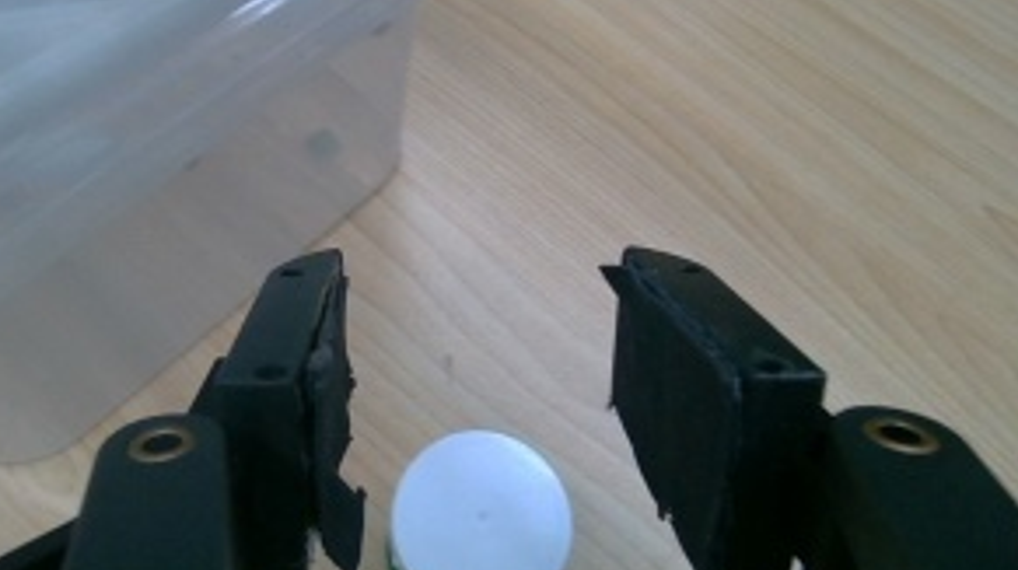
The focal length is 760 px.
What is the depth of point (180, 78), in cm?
14.8
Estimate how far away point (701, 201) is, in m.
0.27
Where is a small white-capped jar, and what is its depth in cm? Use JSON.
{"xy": [484, 522], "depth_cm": 16.4}
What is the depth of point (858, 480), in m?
0.06
